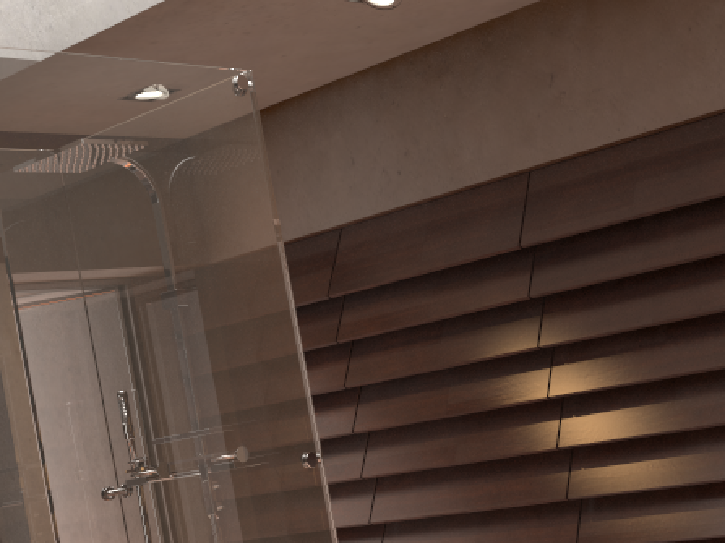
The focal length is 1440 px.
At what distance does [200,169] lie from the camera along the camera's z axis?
3832 mm

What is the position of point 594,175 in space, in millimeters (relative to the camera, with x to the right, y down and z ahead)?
(842, -346, 5214)

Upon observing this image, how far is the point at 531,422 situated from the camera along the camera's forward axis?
17.7 feet

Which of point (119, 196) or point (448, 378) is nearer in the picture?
point (119, 196)

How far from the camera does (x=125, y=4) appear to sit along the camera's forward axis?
4409mm

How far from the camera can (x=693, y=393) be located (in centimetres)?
493

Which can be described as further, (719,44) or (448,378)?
(448,378)

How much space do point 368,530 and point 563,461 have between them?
105cm

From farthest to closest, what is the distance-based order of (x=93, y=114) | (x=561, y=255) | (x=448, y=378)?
(x=448, y=378), (x=561, y=255), (x=93, y=114)

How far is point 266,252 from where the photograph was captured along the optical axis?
3.95 m

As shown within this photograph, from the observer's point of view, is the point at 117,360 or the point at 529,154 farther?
the point at 529,154

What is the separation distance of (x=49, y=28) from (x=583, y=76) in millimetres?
1861

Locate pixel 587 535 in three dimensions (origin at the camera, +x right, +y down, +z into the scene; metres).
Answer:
(0.83, 0.97, 5.19)

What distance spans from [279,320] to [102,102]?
0.75 metres

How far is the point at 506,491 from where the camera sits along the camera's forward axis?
5.43m

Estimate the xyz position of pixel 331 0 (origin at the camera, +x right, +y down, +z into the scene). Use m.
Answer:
(-0.09, -0.84, 4.59)

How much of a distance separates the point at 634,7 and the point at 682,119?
0.44 m

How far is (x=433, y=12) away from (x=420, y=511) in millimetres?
1983

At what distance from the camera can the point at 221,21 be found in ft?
15.1

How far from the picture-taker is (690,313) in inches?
191

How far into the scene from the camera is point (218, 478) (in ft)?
12.0

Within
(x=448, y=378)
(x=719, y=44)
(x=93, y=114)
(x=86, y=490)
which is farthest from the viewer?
(x=448, y=378)

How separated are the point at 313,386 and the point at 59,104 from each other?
2709mm
